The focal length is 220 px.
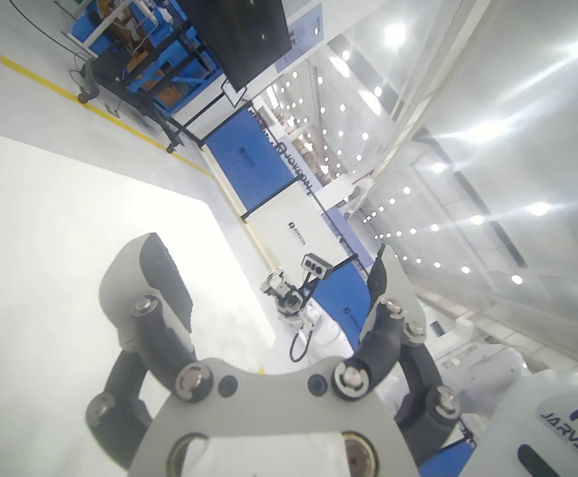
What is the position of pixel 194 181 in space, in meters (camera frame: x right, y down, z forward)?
(-1.077, -0.715, 2.687)

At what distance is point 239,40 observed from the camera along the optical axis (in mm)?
1980

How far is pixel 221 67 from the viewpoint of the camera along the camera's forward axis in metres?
2.138

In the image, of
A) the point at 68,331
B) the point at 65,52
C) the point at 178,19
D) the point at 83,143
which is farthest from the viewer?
the point at 178,19

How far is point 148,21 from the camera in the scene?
6.611 feet

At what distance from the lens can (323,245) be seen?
3.251 metres

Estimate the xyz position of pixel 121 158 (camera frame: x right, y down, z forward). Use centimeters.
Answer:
(-125.5, -63.1, 164.6)

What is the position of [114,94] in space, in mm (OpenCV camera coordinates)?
(-1528, -1330, 1868)

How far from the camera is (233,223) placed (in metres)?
3.089

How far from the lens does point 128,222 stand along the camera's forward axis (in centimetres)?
45.3

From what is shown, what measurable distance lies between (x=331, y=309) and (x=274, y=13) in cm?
357.2

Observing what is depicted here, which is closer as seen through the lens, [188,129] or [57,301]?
[57,301]

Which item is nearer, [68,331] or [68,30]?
[68,331]

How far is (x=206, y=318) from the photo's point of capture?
19.97 inches

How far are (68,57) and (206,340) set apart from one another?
279.0cm

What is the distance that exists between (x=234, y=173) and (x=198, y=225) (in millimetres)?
3018

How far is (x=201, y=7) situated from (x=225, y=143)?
1.998 meters

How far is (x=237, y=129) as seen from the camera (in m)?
3.469

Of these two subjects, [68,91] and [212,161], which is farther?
[212,161]

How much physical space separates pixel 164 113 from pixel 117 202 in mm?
2841

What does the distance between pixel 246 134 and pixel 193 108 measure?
835mm

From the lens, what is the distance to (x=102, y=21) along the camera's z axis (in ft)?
6.367

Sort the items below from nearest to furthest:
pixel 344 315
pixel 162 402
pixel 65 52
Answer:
pixel 162 402, pixel 65 52, pixel 344 315
